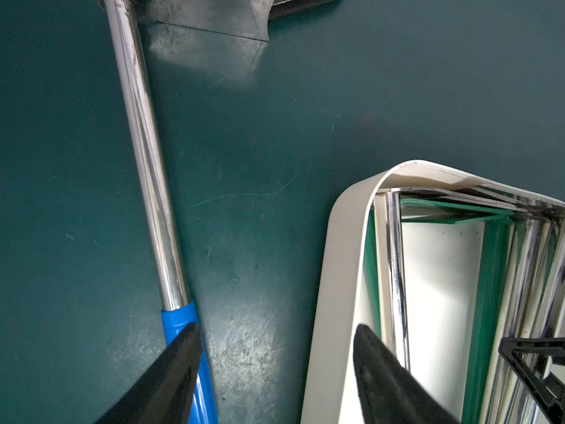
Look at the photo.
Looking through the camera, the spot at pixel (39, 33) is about 183mm away.
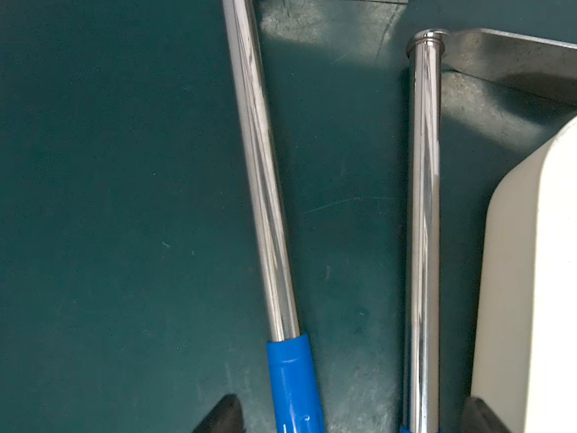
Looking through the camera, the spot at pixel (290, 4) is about 261mm away.
